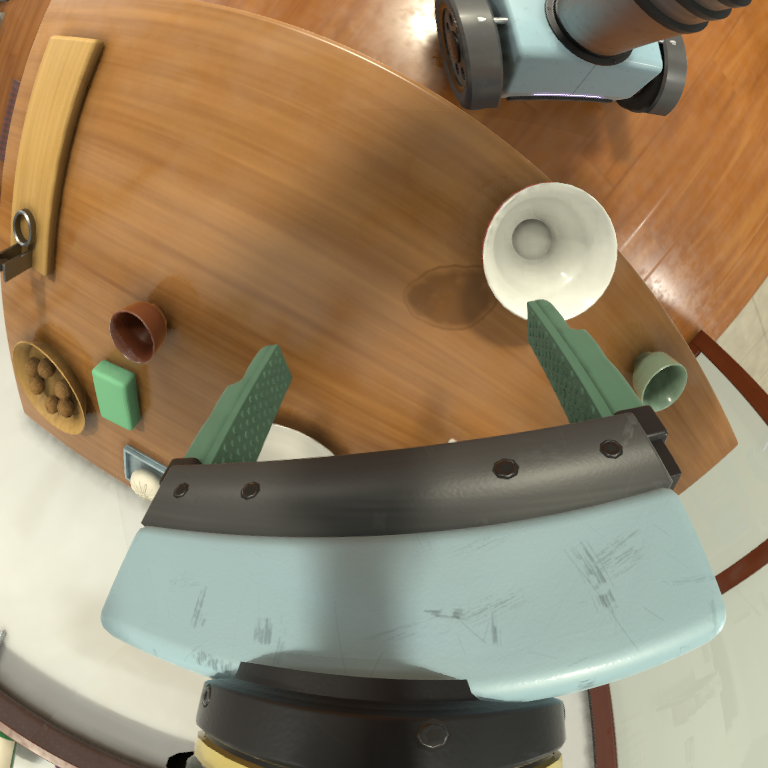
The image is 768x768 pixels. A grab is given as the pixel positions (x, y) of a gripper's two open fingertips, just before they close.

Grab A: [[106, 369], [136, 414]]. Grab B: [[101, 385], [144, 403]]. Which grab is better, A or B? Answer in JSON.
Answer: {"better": "B", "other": "too_narrow"}

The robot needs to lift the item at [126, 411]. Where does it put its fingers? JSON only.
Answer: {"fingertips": [[96, 360], [140, 380]]}

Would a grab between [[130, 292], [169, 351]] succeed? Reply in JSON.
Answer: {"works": true}

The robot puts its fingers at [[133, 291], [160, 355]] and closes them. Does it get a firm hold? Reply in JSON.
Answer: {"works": true}

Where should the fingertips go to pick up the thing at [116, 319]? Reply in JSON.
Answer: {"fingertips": [[125, 294], [169, 354]]}

